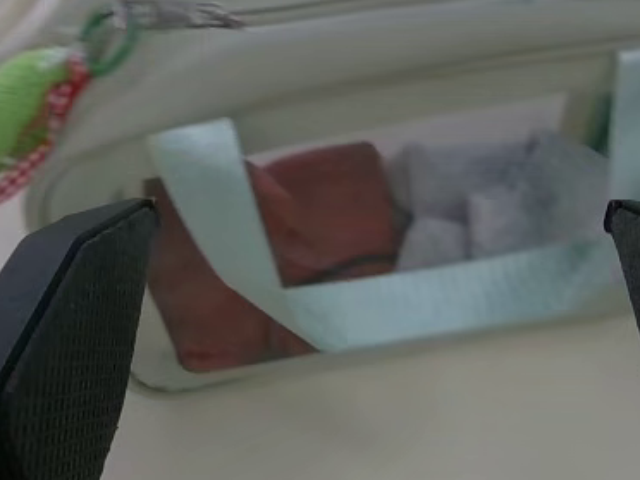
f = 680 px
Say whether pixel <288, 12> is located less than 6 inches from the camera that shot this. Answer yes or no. no
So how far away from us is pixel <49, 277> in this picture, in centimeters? Roughly 7.1 centimeters.
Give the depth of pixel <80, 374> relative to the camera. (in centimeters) 7.3 centimeters, roughly.
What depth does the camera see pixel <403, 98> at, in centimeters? The depth is 19.9 centimeters.
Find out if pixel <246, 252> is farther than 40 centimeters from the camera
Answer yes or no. no
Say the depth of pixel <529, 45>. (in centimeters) The camera is 19.6 centimeters from pixel <529, 45>.
